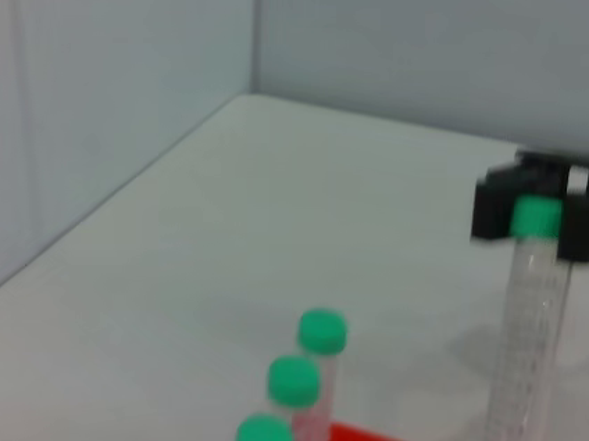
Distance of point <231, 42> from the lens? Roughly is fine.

About 82 centimetres

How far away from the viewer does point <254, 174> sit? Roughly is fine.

About 73 centimetres

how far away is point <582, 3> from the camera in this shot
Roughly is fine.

About 77 centimetres

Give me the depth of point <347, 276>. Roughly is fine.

About 61 centimetres

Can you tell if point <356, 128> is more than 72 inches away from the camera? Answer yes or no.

No

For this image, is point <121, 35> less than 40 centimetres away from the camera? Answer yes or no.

No

